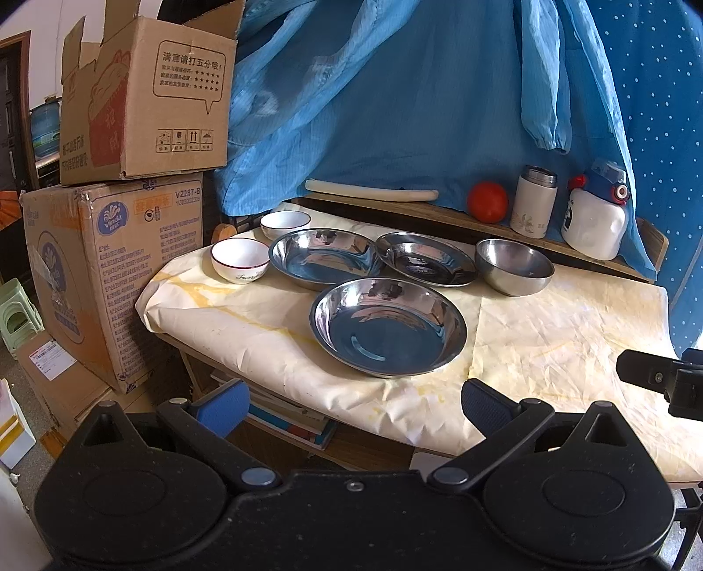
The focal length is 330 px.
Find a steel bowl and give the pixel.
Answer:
(513, 266)

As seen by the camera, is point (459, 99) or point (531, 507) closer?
point (531, 507)

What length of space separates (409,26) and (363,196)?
1.084 feet

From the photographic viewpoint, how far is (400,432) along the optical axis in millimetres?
253

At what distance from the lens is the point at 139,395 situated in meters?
0.39

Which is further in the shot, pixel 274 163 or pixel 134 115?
pixel 274 163

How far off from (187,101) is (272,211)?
0.957ft

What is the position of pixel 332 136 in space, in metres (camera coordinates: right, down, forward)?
(-0.035, -0.296, 0.532)

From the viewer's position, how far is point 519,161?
46.3 centimetres

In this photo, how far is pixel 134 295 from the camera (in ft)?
1.17

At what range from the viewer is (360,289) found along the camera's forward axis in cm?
39.1

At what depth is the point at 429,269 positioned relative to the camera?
1.569 ft

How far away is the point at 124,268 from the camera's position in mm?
333

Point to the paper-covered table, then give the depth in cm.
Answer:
[549,343], 32.9 cm

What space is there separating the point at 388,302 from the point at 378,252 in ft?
0.34

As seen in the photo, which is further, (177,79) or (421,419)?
(177,79)

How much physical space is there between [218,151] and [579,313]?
0.55m

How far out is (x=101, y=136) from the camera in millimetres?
265

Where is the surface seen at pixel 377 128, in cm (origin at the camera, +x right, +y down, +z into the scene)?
(4.6, -31.5, 53.2)
